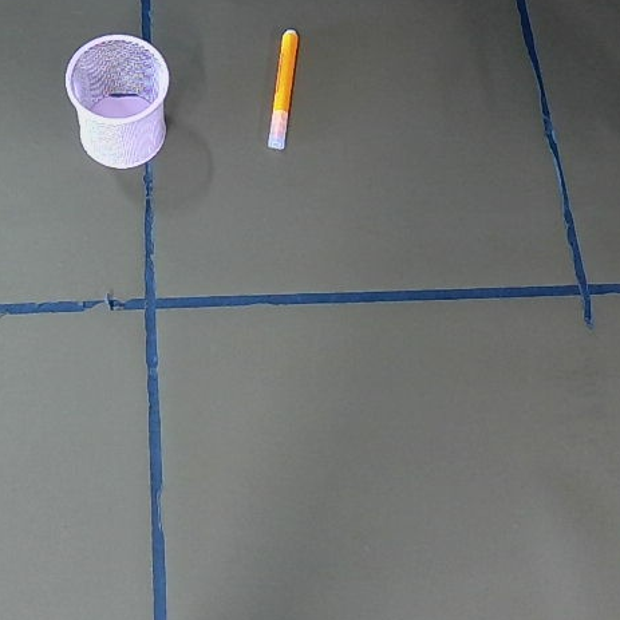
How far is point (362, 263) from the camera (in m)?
0.861
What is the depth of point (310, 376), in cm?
81.5
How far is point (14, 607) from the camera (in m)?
0.731
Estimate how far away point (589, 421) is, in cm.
81.0
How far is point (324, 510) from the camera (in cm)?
77.2
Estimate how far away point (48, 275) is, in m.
0.844
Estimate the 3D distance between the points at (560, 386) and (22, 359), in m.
0.476
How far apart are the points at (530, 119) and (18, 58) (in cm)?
52.1
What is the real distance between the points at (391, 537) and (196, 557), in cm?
16.1
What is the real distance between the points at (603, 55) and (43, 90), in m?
0.581
